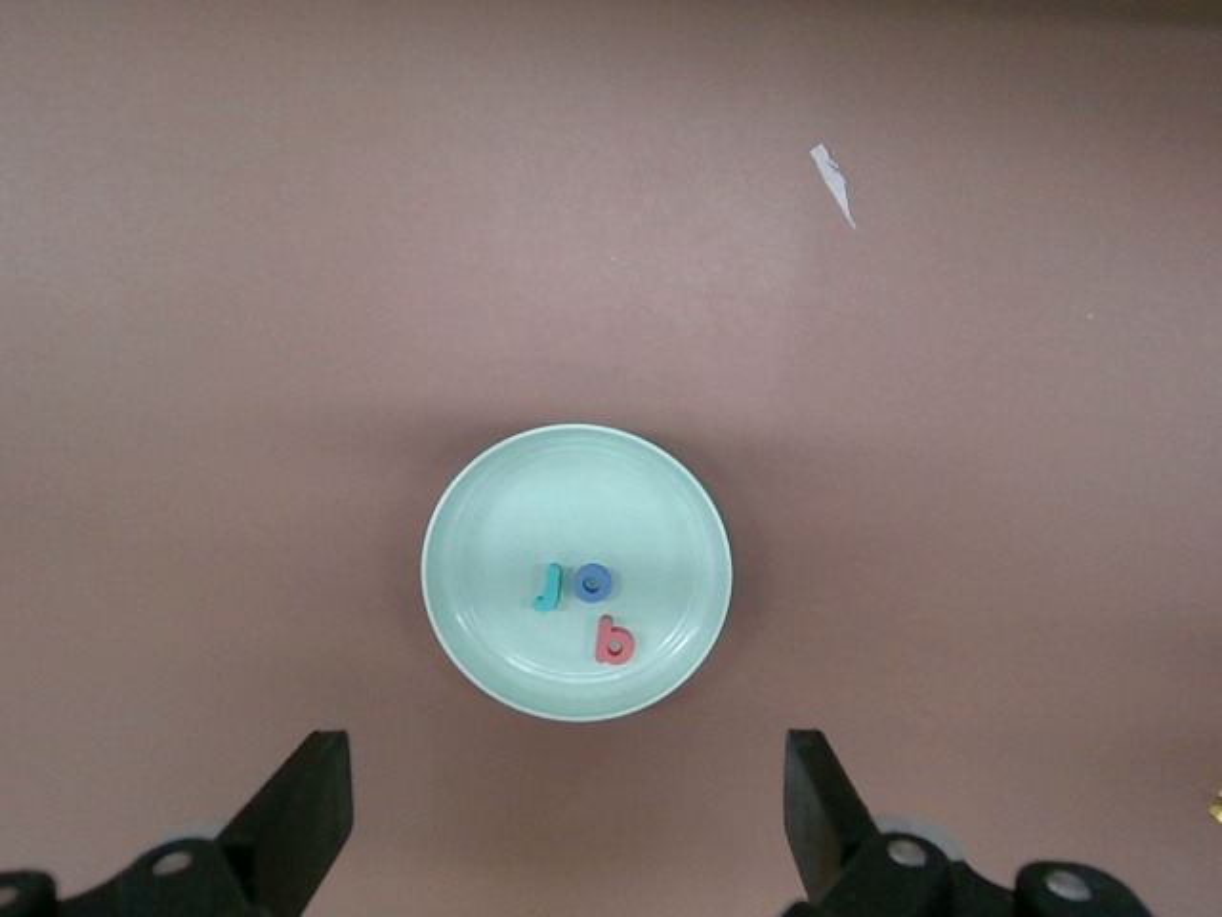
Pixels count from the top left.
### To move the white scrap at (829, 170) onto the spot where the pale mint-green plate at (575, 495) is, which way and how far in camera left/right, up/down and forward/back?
left 15.8 cm, down 20.1 cm, forward 3.4 cm

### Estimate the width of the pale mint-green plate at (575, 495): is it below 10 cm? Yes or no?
no

